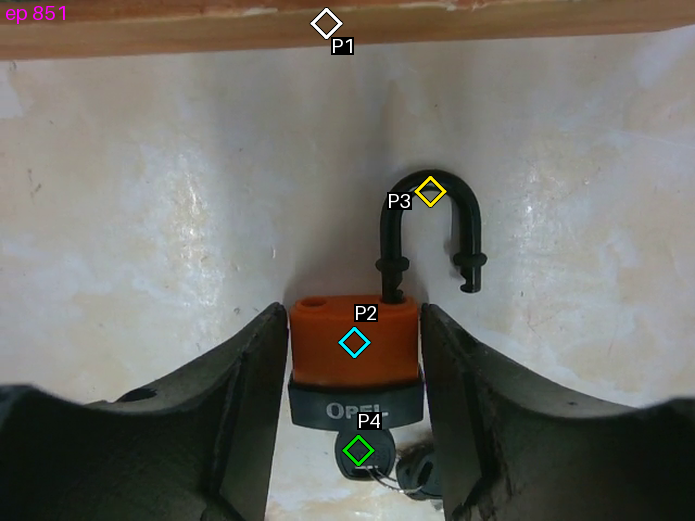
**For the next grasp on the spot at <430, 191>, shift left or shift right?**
right

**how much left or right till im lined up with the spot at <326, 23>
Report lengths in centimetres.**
left: 0.8 cm

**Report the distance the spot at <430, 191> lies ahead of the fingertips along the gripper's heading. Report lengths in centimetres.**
approximately 2.3 cm

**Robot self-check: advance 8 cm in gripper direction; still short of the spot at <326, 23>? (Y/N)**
N

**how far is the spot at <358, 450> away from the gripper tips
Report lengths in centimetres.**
approximately 5.0 cm

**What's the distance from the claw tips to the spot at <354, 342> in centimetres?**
approximately 1.8 cm

